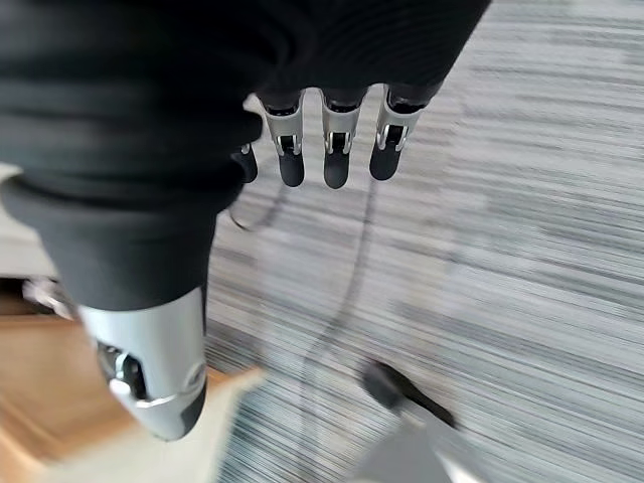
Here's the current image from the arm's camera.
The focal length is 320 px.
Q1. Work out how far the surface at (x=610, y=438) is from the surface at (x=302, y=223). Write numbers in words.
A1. Sixty-two centimetres.

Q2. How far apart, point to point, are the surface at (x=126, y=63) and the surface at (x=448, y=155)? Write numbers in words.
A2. Sixty-four centimetres.

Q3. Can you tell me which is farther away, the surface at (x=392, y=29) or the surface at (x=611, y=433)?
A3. The surface at (x=611, y=433).

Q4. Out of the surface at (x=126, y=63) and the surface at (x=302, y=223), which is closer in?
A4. The surface at (x=126, y=63).

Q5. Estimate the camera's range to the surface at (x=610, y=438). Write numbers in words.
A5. Forty-seven centimetres.

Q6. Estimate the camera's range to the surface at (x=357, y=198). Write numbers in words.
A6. Sixty-five centimetres.

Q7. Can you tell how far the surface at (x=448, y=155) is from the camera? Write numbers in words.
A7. Fifty-nine centimetres.

